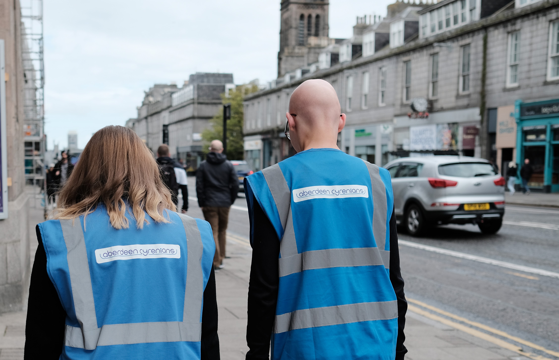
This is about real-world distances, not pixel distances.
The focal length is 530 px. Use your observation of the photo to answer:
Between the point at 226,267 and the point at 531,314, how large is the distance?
4.06 meters

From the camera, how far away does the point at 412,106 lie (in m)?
29.2

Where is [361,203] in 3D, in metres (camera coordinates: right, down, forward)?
(0.29, 0.08, 1.85)

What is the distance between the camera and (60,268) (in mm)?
1574

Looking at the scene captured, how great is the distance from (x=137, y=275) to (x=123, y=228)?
0.50 ft

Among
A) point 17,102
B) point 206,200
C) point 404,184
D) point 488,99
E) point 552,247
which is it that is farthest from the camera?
point 488,99

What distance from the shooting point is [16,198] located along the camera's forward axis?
5.55 m

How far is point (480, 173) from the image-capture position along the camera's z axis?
10.9m

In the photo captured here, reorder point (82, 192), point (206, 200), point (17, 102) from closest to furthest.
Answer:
point (82, 192)
point (17, 102)
point (206, 200)

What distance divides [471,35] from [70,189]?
27897 mm

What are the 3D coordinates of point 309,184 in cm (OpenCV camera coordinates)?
(10, 2, 184)

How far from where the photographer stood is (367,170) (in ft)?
6.32

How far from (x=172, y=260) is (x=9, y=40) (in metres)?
4.46

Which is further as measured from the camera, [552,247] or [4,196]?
[552,247]

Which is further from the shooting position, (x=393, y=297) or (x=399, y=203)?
(x=399, y=203)

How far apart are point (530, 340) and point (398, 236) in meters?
6.52

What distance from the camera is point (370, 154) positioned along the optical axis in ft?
115

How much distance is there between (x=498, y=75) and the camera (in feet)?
81.6

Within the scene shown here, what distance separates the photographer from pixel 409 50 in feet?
102

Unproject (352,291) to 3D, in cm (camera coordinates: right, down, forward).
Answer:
(25, 38, 183)

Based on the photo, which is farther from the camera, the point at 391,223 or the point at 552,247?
the point at 552,247

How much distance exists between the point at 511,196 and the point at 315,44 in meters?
33.6

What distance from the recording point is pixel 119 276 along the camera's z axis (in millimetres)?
1626
